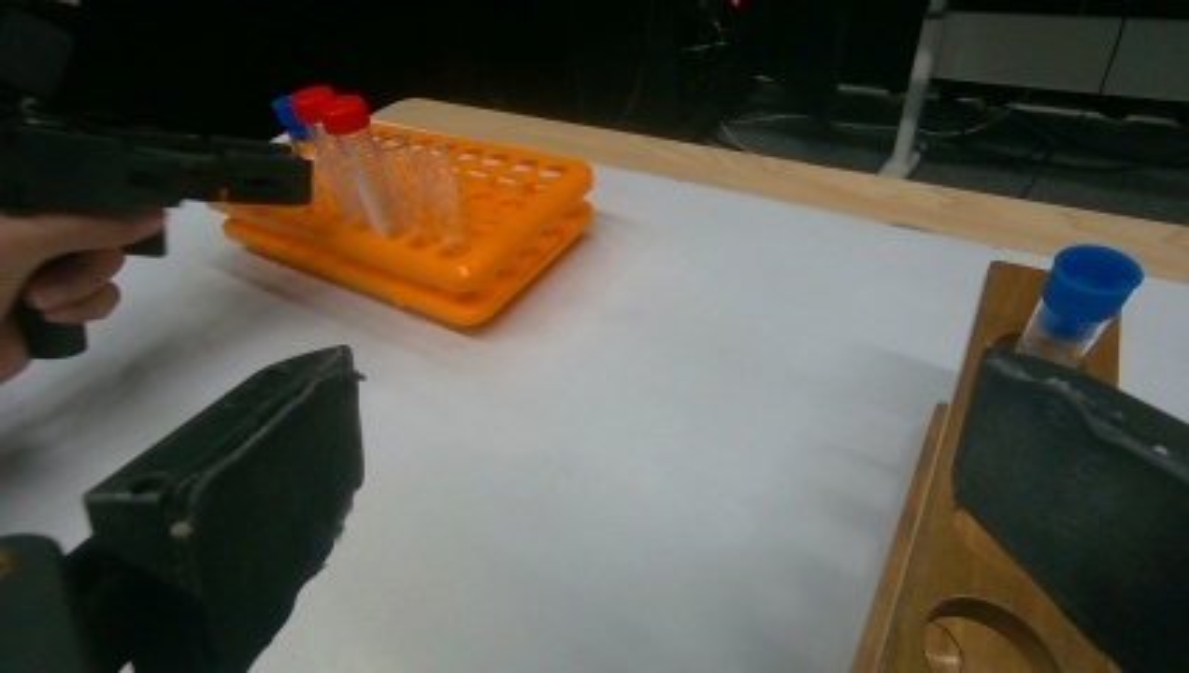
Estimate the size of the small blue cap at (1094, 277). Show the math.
Real size ≈ 1.9 cm
Edges: (1073, 321), (1109, 248)
Size in the image = √((1109 - 1073)² + (321 - 248)²) = 81 px
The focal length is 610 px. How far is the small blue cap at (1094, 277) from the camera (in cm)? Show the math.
Depth = focal length × real size / size in the image = 610 × 1.9 / 81 = 14.3 cm
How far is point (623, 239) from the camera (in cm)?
38.6
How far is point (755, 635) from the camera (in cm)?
20.1
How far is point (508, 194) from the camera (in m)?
0.347
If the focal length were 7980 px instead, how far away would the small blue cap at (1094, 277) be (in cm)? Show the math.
Depth = focal length × real size / size in the image = 7980 × 1.9 / 81 = 187.2 cm
